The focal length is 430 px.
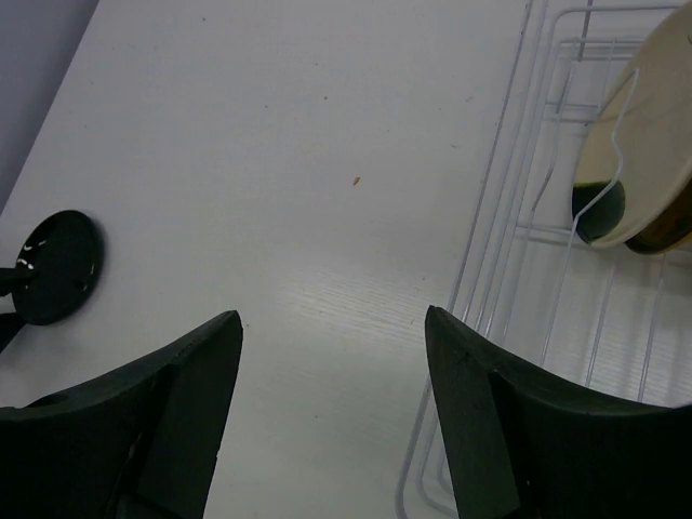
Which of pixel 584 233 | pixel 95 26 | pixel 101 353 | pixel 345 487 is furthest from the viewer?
pixel 95 26

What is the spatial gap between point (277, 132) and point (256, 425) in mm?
309

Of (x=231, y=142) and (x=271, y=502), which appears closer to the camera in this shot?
(x=271, y=502)

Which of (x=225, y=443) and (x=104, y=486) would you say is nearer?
(x=104, y=486)

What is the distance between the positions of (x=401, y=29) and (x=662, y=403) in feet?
1.37

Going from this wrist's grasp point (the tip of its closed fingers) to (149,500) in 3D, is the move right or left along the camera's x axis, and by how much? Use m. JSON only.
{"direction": "left", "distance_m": 0.032}

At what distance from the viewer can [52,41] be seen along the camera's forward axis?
0.67m

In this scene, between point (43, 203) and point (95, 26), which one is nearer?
point (43, 203)

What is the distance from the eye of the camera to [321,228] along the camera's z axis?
1.396 ft

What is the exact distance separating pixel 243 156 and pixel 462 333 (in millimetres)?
426

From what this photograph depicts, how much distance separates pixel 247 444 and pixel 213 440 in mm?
301

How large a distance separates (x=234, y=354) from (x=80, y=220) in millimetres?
512

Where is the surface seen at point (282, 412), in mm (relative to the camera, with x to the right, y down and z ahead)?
(-59, 135, 385)

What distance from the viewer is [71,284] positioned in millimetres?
524

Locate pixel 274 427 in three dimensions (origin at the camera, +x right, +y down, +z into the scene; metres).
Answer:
(-0.067, 0.149, 0.384)

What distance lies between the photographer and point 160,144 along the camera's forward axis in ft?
1.79

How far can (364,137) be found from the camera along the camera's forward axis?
17.15 inches

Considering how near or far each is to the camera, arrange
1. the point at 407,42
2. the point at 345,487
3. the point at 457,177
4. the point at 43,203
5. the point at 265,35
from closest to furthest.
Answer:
the point at 345,487, the point at 457,177, the point at 407,42, the point at 265,35, the point at 43,203

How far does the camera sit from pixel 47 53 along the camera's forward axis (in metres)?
0.67

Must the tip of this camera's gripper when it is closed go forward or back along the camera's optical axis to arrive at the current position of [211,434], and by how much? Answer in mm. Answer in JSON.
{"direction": "back", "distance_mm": 34}

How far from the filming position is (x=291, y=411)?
1.256 feet

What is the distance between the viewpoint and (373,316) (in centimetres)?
38.1

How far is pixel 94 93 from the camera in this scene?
0.63 meters

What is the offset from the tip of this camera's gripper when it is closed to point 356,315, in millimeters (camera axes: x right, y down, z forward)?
(13, 28, 238)

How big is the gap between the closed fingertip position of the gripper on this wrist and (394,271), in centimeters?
24.1

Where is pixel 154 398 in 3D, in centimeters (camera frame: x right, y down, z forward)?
(-3.7, 2.6, 8.2)
